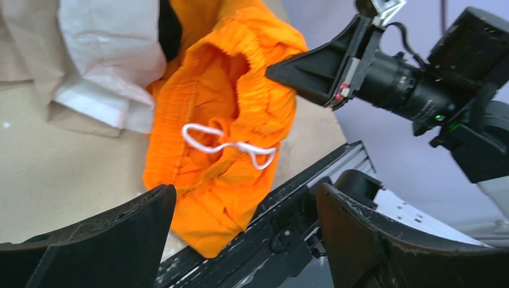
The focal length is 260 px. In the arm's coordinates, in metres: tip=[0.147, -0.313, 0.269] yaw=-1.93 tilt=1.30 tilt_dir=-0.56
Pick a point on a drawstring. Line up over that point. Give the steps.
Drawstring: pixel (244, 147)
Spot straight below the gripper: (139, 226)
Error right in the picture ≈ 0.083 m
Error up in the picture ≈ 0.092 m
Picture right, in the arm's axes = (cos(yaw), sin(yaw)) = (cos(-1.93), sin(-1.93)) = (-0.352, -0.936)
Picture up, in the arm's axes = (-sin(yaw), cos(yaw)) = (0.936, -0.352)
Move = error right · picture right + error up · picture up = 0.083 · (-0.352, -0.936) + 0.092 · (0.936, -0.352) = (0.057, -0.110) m
New position = tip + move = (0.147, -0.313) + (0.057, -0.110) = (0.204, -0.423) m
Distance to move = √(0.057² + (-0.110)²) = 0.124 m
Lined up to begin with (within 0.02 m)? 0.124 ≥ 0.02, so no
